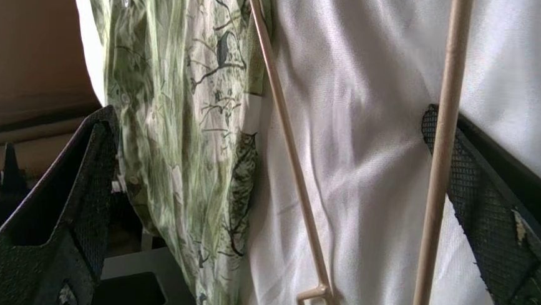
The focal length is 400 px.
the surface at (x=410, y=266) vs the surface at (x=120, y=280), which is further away the surface at (x=120, y=280)
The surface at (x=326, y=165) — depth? ~0.146 metres
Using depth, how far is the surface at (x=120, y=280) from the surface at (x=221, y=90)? ~0.386 metres
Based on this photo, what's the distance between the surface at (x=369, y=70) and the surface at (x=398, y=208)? ~0.040 metres
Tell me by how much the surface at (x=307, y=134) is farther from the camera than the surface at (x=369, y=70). ~0.036 metres
